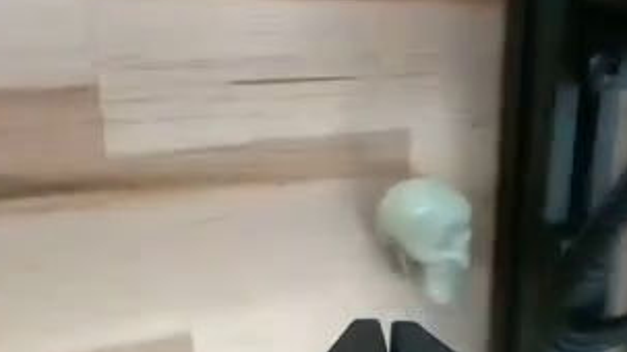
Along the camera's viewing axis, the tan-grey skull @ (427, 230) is 16.5 centimetres out.
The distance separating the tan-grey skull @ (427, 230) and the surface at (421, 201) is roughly 0.7 centimetres.
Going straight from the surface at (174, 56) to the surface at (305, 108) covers 3.1 centimetres.
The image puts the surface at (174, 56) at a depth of 14.4 centimetres.
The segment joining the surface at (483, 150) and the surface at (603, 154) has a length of 2.9 centimetres.
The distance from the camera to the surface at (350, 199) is 16.5 centimetres.
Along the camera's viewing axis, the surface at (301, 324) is 16.8 centimetres out.
